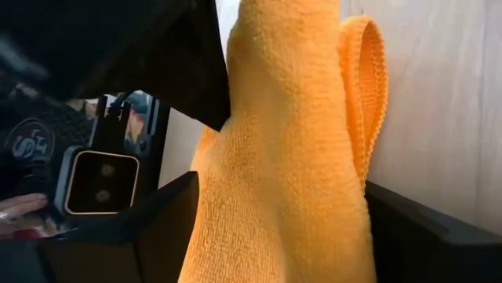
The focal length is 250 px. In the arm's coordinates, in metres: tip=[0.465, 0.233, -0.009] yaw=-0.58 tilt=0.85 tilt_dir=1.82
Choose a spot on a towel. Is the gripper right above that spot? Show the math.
Towel: pixel (290, 173)
Spot straight below the gripper: (275, 185)
Offset right in the image ~ 0.020 m
Offset up in the image ~ 0.004 m
Image right, in the arm's axes = (cos(yaw), sin(yaw)) = (cos(-0.58), sin(-0.58)) = (0.836, -0.548)
Image up, in the arm's axes = (-sin(yaw), cos(yaw)) = (0.548, 0.836)
Move = offset right * image right + offset up * image up = 0.020 * (0.836, -0.548) + 0.004 * (0.548, 0.836) = (0.019, -0.008) m
New position = tip + move = (0.465, 0.233) + (0.019, -0.008) = (0.484, 0.225) m
Length of the move = sqrt(0.019**2 + (-0.008)**2) = 0.021 m
Lined up (within 0.02 m)? 0.021 >= 0.02, so no
